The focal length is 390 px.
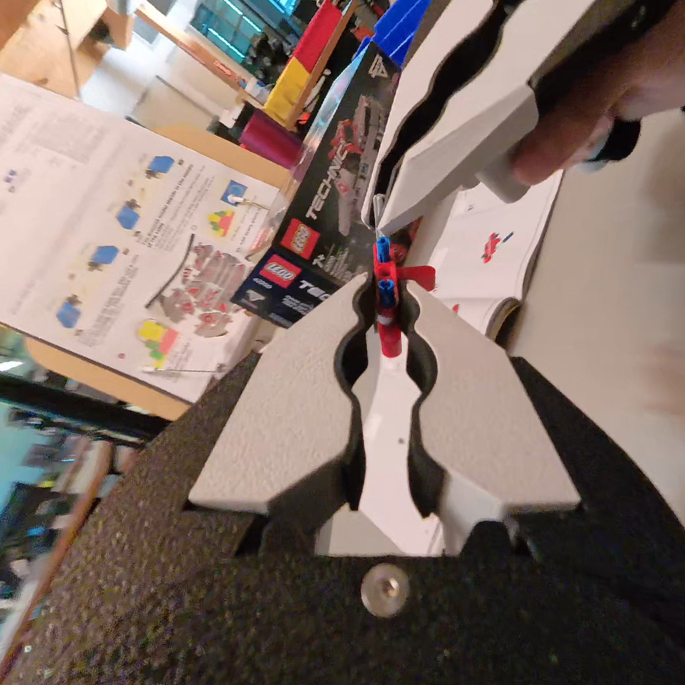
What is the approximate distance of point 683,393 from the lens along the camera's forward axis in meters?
0.164

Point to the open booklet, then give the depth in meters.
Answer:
[493, 239], 0.315 meters

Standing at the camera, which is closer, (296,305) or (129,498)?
(129,498)

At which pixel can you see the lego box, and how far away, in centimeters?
(326, 208), 38.6 centimeters

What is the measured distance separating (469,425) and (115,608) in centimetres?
6.1

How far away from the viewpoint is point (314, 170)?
379mm

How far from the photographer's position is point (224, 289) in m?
0.487

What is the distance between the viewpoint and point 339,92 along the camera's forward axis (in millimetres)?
416

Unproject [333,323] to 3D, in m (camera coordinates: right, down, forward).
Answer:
(-0.001, -0.006, 0.108)

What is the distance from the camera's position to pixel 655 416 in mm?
171

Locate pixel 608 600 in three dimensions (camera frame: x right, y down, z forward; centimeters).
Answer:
(3.4, 3.2, 4.7)

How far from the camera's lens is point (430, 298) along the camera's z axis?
11.7 cm

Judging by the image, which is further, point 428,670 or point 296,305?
point 296,305

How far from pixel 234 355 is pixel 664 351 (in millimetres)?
402

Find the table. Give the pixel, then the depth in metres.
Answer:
(679, 309), 0.177 metres

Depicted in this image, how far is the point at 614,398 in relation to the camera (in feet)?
0.621

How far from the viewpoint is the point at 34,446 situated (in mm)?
4702

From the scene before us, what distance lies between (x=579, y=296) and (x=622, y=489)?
20.3 centimetres

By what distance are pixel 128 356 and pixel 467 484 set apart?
49.2 centimetres
